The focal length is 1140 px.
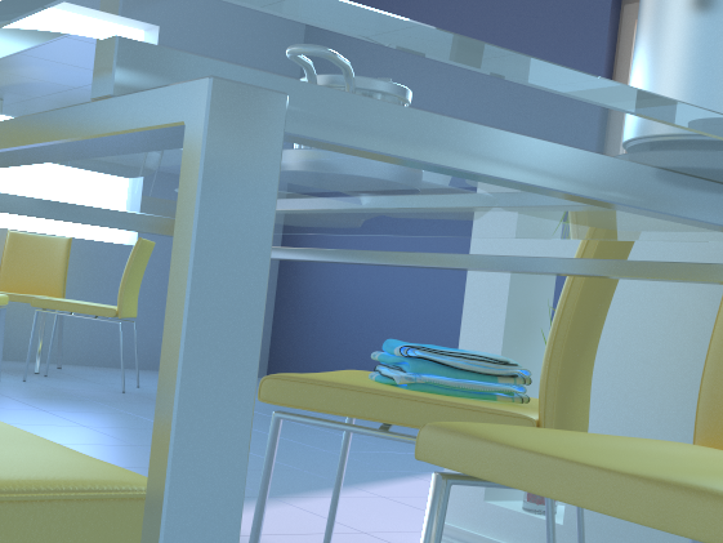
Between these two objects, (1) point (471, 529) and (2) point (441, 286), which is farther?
(2) point (441, 286)

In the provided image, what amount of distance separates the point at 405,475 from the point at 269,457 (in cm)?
194

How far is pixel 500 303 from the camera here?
2.32 metres

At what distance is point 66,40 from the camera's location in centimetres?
48

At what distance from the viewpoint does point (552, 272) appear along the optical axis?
1.12m

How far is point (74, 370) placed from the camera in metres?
5.97

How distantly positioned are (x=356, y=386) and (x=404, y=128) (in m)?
1.04

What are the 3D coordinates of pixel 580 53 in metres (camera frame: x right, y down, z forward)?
(0.98, -0.97, 5.28)

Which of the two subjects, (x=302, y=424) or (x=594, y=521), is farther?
(x=302, y=424)

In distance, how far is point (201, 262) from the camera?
386 millimetres

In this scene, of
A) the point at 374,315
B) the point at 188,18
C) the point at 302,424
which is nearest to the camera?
the point at 188,18

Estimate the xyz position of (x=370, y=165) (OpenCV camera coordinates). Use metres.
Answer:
(0.01, -0.07, 0.77)

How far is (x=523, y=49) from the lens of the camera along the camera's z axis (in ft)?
18.3

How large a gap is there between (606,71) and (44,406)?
9.26ft

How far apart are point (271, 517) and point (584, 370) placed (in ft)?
3.73

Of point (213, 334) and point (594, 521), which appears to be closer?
point (213, 334)

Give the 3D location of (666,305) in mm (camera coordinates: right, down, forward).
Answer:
(524, 59, 1992)

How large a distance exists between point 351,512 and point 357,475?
64 cm

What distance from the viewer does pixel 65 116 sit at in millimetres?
488

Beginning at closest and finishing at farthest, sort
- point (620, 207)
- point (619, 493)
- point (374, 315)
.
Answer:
point (620, 207) → point (619, 493) → point (374, 315)

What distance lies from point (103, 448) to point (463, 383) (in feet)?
6.34

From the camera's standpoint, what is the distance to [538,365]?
236 centimetres

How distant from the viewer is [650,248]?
80.2 inches
